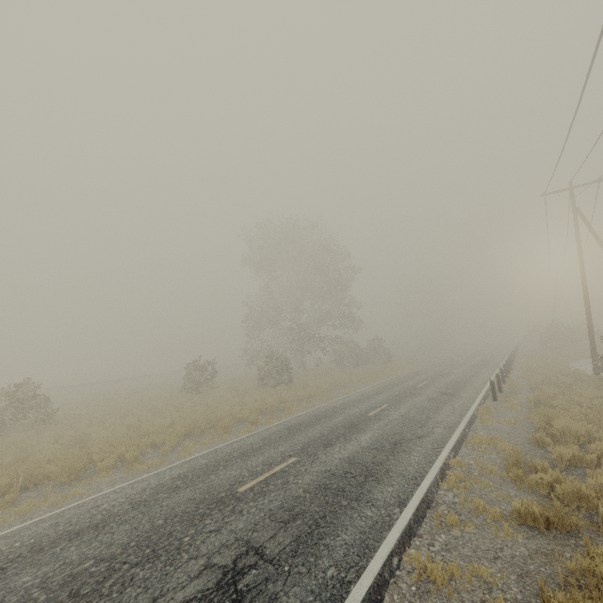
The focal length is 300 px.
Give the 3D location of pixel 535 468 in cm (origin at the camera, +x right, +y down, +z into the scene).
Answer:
(573, 409, 738)

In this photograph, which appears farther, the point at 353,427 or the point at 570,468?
the point at 353,427

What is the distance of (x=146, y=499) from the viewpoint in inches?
285

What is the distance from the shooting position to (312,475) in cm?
774

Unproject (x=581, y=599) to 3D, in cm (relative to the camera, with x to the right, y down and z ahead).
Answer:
(323, 343, 347)

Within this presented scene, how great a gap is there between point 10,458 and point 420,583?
1461 cm

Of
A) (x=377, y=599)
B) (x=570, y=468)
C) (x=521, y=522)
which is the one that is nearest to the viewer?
(x=377, y=599)

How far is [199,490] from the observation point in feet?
24.4

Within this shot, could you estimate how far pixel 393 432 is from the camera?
10602 millimetres

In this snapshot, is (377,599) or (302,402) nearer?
(377,599)

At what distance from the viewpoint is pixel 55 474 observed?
30.1ft

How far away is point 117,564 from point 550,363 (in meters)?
30.9

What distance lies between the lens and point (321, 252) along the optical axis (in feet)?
105

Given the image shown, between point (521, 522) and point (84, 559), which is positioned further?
point (521, 522)

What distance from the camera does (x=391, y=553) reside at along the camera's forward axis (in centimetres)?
492

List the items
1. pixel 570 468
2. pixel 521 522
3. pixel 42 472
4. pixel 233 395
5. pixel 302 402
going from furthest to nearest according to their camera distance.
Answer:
1. pixel 233 395
2. pixel 302 402
3. pixel 42 472
4. pixel 570 468
5. pixel 521 522

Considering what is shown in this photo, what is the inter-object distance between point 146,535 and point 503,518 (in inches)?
269

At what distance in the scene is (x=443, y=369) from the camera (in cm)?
2641

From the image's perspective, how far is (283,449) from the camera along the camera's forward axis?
9.78 metres
